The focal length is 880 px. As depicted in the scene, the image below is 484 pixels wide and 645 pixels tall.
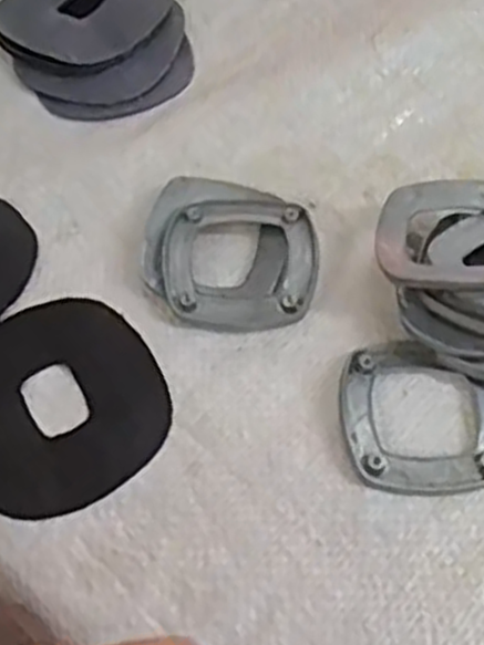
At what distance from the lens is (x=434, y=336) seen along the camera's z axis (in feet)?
1.090

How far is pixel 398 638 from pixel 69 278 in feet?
0.604

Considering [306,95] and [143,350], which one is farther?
[306,95]

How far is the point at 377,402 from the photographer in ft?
1.085

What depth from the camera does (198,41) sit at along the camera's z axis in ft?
1.403

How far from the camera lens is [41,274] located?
0.364m

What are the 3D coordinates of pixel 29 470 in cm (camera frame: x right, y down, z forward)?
(-7.6, 5.3, 32.7)

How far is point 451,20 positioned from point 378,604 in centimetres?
27.0

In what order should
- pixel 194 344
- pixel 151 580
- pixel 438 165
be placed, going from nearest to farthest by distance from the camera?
pixel 151 580 → pixel 194 344 → pixel 438 165

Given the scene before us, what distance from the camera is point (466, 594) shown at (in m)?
0.304

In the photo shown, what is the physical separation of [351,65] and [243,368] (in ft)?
0.524

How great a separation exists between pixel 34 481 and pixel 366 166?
0.192m

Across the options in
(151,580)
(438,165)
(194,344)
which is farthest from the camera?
(438,165)

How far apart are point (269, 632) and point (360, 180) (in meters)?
0.189

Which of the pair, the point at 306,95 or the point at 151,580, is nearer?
the point at 151,580

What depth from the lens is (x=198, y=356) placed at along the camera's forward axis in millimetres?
348

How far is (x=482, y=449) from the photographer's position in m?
0.320

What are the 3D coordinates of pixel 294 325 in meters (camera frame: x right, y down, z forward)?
(0.021, 0.001, 0.350)

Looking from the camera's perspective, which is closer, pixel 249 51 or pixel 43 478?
pixel 43 478

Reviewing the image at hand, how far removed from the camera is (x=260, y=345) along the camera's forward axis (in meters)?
0.349

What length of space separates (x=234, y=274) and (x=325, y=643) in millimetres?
143

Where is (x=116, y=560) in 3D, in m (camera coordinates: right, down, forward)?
(-0.043, 0.081, 0.314)

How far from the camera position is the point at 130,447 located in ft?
1.080
